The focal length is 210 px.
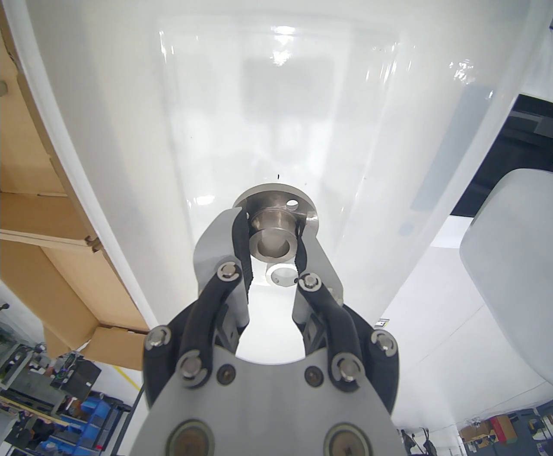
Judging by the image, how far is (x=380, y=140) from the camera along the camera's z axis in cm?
16.7

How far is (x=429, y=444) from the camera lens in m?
3.09

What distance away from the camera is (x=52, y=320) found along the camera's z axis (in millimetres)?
333

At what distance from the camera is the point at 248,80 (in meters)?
0.15

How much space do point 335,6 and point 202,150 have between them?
0.14 meters

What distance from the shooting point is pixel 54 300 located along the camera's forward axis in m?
0.33

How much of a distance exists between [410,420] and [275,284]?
15.479ft

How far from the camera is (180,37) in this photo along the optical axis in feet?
0.45

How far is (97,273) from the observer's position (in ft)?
1.03

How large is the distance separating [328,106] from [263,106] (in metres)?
0.05

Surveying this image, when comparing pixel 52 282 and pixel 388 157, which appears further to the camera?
pixel 52 282

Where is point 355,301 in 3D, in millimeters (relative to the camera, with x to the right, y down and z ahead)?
(122, 101, 292)

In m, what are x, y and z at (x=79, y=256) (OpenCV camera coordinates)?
(-0.284, 0.038, 0.294)

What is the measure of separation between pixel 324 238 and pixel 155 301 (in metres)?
0.23

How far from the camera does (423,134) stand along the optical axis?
0.525 ft

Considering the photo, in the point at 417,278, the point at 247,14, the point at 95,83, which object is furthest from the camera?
the point at 417,278

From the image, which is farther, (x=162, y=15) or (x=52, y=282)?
(x=52, y=282)
